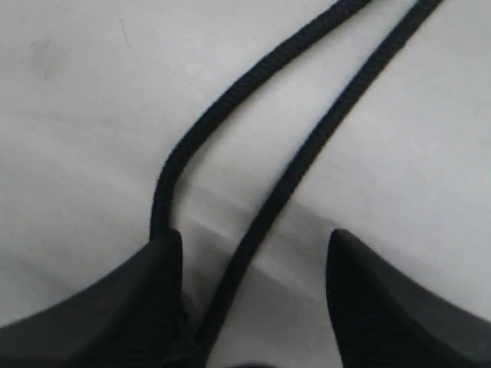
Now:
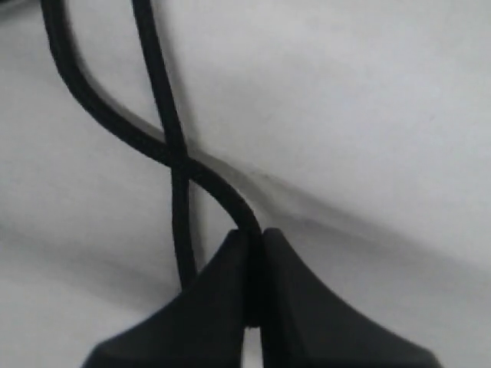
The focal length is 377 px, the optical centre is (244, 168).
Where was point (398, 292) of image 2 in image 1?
out of view
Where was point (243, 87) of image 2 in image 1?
out of view
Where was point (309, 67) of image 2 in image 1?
out of view
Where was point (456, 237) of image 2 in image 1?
out of view
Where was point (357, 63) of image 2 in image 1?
out of view
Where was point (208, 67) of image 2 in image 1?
out of view
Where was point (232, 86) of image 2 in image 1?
out of view
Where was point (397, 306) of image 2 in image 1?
out of view
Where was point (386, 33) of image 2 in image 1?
out of view
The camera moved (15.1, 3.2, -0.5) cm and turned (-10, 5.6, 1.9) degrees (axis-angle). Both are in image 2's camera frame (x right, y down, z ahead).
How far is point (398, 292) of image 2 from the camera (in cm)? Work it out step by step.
Match in image 1: out of view, so can't triangulate
Estimated depth ≈ 16.0 cm
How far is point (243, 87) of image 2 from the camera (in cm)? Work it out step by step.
Match in image 1: out of view, so can't triangulate
Estimated depth ≈ 14.9 cm
